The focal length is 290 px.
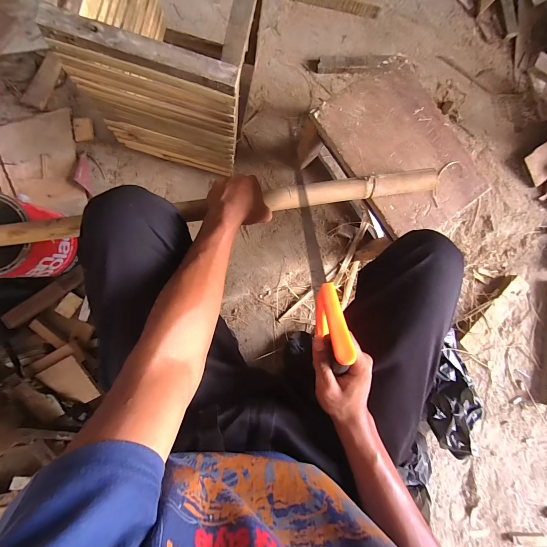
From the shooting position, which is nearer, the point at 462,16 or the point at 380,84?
the point at 380,84

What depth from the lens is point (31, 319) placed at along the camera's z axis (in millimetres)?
632

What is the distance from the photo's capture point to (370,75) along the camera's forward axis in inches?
21.54

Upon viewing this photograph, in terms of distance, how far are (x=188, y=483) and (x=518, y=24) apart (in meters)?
1.31

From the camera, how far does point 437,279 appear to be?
427mm

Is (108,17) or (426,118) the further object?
(426,118)

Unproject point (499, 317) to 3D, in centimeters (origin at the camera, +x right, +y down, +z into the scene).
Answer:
(62.0, 12.0, 78.7)

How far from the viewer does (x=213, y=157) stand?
636 millimetres

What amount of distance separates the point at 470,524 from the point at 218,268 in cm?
104.3

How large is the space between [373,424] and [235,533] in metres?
0.22

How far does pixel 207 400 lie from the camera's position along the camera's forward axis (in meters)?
0.38

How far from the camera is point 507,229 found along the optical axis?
81.1 cm

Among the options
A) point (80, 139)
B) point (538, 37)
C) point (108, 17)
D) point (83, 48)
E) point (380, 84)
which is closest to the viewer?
point (83, 48)

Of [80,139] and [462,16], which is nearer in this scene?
[80,139]

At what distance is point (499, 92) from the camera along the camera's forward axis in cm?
83.0

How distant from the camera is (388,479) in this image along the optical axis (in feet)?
1.14

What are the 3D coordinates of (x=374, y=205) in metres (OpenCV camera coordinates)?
(0.189, -0.128, 0.540)

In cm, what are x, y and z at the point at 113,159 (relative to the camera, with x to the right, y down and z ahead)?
(-39.2, -27.7, 70.0)

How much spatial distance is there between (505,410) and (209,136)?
1.06 m

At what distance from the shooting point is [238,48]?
41.9cm

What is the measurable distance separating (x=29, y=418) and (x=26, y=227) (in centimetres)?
46.4

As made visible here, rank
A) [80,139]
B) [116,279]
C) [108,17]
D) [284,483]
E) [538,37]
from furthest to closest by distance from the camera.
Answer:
[538,37], [80,139], [108,17], [116,279], [284,483]

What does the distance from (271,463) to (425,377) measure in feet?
0.82
